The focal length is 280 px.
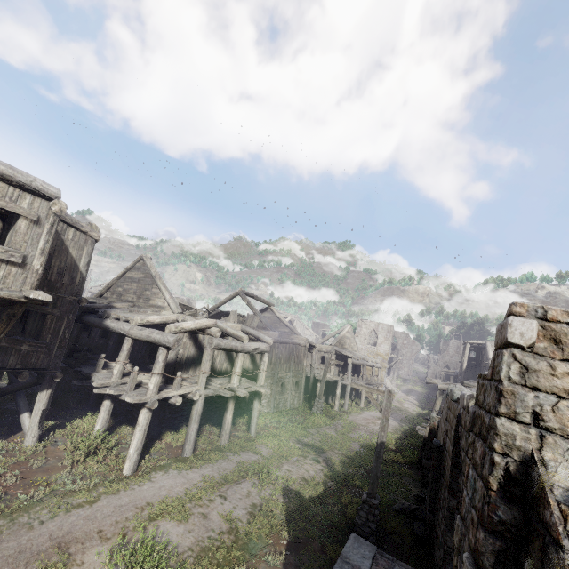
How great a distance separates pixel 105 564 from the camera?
6.08 metres

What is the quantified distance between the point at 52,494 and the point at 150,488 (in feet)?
8.49

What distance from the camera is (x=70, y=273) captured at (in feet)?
34.9

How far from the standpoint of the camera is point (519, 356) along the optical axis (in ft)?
9.80

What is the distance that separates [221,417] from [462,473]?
13536 mm

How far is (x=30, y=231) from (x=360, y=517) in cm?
1330

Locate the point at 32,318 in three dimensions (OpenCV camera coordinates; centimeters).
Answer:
(-1060, 144, 1196)

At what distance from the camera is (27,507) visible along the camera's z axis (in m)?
7.55

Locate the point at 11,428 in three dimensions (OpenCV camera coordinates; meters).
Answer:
(-10.59, 5.59, 11.02)

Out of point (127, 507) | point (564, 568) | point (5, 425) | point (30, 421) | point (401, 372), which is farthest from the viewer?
point (401, 372)

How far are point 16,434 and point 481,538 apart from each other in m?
14.9

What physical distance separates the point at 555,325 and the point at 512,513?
6.16 ft

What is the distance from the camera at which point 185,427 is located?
14.3m

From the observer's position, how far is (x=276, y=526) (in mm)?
8852

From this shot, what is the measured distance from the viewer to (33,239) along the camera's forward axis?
25.7ft

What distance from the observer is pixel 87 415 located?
43.8 ft

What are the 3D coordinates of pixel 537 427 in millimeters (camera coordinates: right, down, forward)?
(2488, 1404, 2799)

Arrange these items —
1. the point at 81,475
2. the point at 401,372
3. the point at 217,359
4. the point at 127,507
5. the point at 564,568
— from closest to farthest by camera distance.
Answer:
the point at 564,568 < the point at 127,507 < the point at 81,475 < the point at 217,359 < the point at 401,372

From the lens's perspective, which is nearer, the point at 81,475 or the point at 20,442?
the point at 81,475

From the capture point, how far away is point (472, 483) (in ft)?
11.4

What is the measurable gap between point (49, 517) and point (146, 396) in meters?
3.76

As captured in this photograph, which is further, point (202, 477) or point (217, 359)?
point (217, 359)

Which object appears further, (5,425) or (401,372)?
(401,372)
